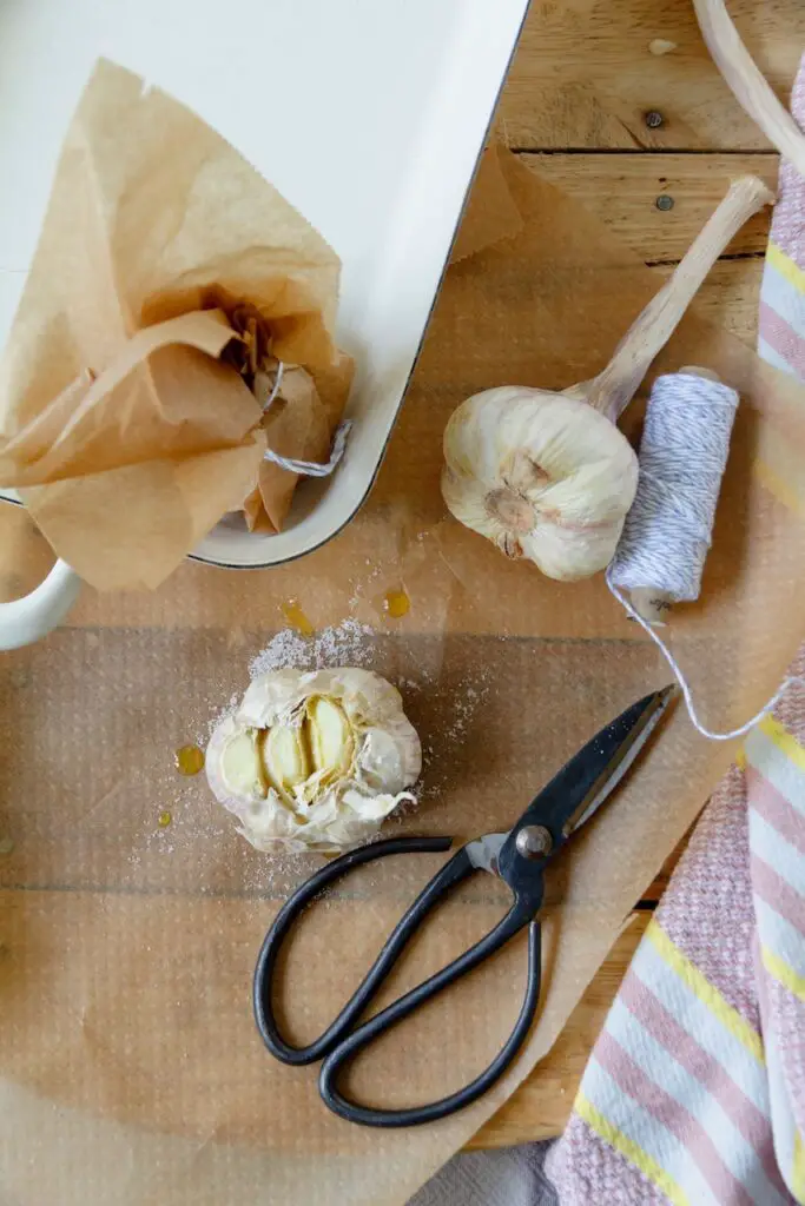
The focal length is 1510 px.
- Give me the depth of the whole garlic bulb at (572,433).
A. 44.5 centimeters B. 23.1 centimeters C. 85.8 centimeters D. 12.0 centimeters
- A. 44.5 centimeters
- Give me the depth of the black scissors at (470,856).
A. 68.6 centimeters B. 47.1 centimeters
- B. 47.1 centimeters
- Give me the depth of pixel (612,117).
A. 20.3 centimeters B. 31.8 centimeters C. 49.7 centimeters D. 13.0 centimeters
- C. 49.7 centimeters
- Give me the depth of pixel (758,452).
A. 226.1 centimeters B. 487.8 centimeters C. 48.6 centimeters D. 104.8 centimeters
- C. 48.6 centimeters
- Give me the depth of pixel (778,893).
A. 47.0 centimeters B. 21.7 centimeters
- A. 47.0 centimeters
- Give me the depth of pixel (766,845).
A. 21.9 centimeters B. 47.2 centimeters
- B. 47.2 centimeters
